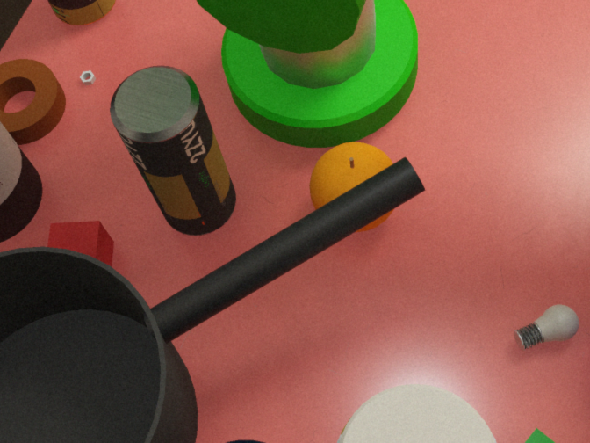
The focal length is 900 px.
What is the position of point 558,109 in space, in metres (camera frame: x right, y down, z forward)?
(0.189, -0.080, 0.643)

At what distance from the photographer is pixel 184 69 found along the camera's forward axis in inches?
27.37

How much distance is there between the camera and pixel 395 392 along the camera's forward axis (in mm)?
466

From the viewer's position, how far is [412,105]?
659 millimetres

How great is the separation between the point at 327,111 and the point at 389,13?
0.304 ft

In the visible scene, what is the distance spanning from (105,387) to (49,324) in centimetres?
6.2

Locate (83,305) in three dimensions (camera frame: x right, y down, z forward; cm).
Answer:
(-14.1, 5.6, 60.6)

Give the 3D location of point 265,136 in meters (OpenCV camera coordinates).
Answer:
(-0.021, -0.062, 0.661)

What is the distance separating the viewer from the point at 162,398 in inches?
19.07

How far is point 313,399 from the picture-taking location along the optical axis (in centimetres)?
57.2

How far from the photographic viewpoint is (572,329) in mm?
553

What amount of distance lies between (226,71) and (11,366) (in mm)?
251

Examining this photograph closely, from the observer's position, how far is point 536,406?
1.818ft

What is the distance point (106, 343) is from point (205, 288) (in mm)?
129

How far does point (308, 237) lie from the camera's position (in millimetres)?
498

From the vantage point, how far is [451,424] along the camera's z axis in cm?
45.6
